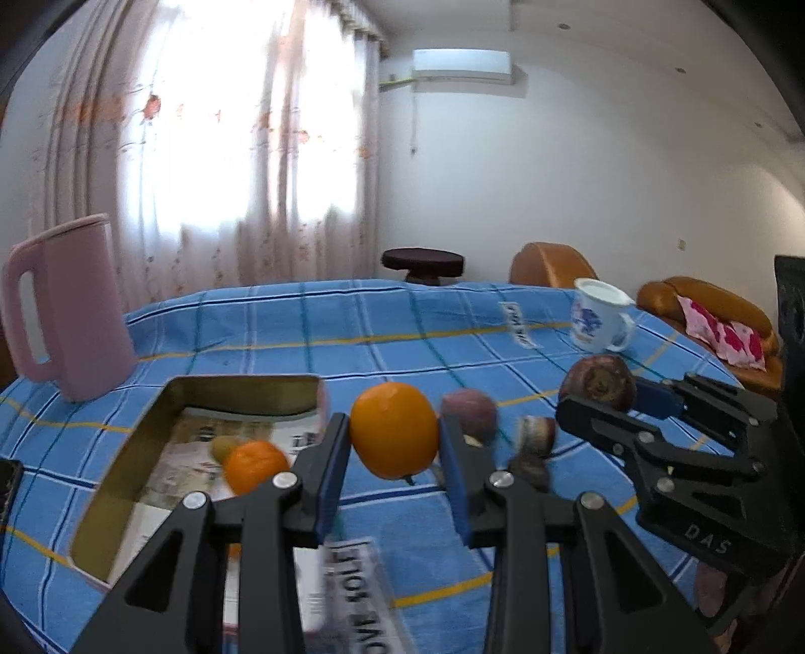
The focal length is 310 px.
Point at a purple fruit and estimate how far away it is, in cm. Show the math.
Position in the image: (471, 409)
Endpoints: (451, 392), (496, 432)
Apparent span = √((496 − 451)² + (432 − 392)²) = 60 px
Physical span ≈ 4.6 cm
Distance from the camera = focal length × physical span ÷ apparent span = 310 × 4.6 ÷ 60 = 23.8 cm
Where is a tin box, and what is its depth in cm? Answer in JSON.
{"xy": [242, 385], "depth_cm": 24.0}
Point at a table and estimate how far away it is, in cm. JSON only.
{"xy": [352, 322], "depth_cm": 40.8}
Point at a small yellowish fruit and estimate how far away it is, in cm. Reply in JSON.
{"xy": [223, 446], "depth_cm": 19.1}
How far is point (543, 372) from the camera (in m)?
0.35
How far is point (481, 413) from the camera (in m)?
0.21
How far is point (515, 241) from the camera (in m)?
2.27
